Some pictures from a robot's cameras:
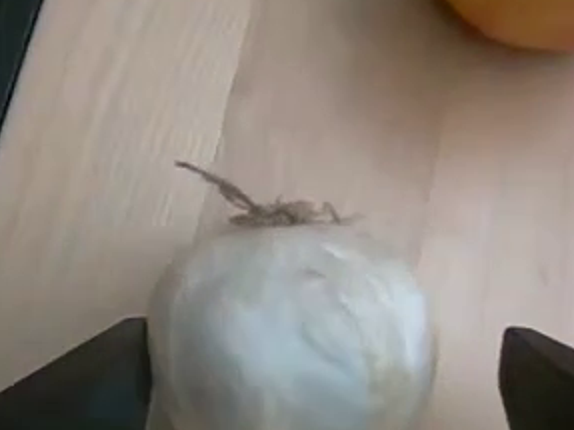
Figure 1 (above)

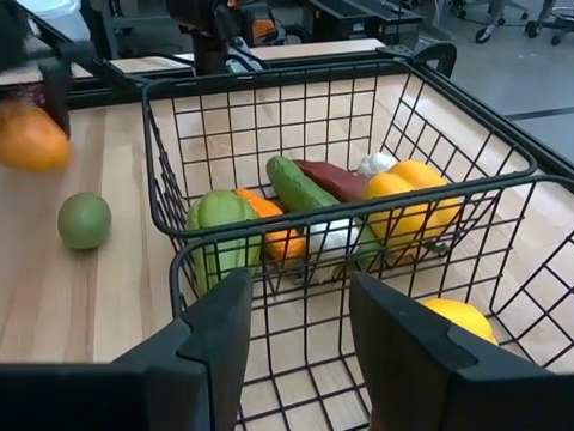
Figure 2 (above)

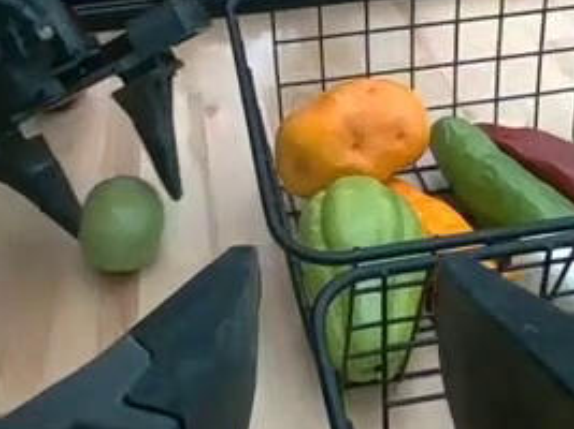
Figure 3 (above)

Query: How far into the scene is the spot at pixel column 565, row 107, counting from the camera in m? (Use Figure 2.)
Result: 2.550
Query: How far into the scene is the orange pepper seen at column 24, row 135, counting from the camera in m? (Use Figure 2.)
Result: 0.353
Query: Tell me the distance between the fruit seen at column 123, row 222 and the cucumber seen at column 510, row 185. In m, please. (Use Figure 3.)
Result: 0.210
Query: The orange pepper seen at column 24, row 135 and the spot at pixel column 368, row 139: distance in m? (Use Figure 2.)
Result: 0.415
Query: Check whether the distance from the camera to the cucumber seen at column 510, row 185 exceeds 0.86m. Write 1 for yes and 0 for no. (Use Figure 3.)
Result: 0
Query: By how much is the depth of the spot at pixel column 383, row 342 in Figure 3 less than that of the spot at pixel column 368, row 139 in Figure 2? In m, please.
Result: 0.246
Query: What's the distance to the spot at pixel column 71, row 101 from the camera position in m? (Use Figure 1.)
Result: 0.140
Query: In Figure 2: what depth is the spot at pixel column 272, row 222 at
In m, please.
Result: 0.233
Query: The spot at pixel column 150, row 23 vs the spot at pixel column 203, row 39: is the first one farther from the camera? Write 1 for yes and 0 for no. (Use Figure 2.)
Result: 1
